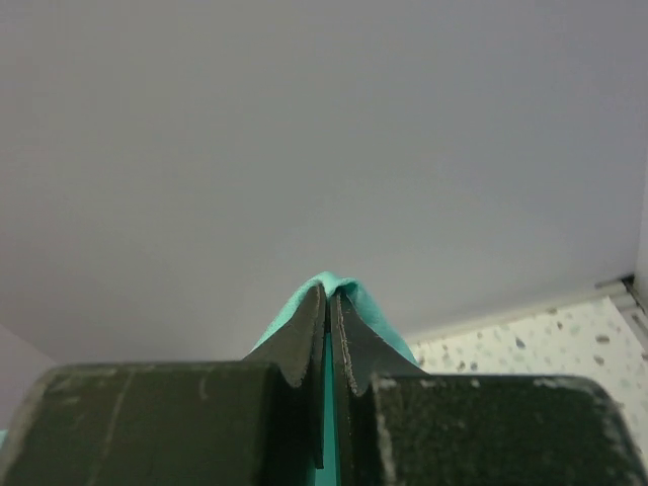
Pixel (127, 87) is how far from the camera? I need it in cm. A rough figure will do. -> 48 cm.
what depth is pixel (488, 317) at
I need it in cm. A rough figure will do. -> 76 cm.
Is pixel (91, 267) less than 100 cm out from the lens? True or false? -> True.
